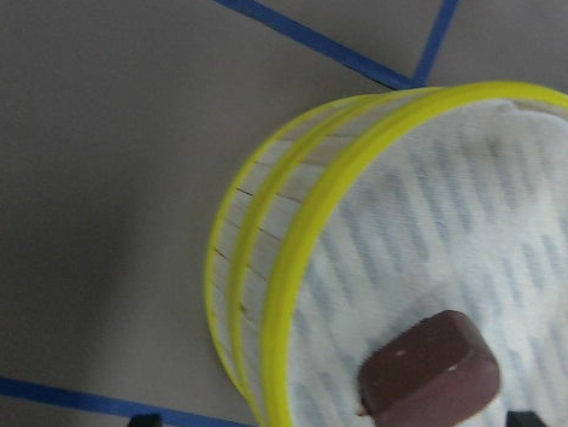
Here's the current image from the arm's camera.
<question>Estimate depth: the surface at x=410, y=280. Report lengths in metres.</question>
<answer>0.272</answer>
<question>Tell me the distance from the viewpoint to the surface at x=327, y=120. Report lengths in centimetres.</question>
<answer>28.1</answer>
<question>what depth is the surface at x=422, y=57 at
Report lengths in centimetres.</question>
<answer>35.4</answer>
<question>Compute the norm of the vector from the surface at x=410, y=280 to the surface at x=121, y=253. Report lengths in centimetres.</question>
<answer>15.9</answer>
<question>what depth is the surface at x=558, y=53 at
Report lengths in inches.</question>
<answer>15.2</answer>
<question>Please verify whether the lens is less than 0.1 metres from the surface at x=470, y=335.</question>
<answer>no</answer>
